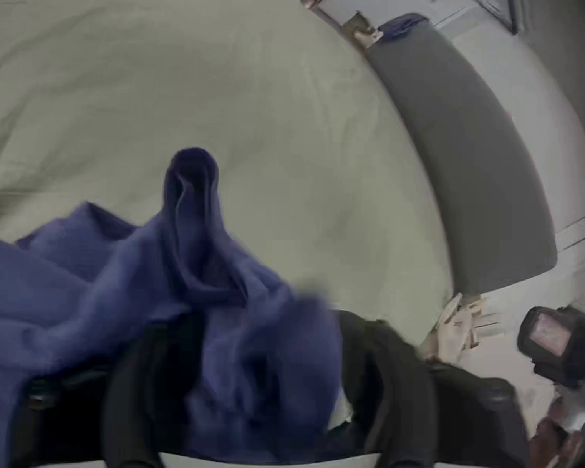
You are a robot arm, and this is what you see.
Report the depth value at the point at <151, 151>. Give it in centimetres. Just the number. 12.6
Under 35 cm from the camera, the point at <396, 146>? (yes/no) no
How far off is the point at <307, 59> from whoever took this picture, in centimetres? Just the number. 36.2
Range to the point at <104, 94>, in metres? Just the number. 0.102
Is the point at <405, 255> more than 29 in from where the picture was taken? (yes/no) no
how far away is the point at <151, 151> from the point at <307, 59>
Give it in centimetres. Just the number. 41.0
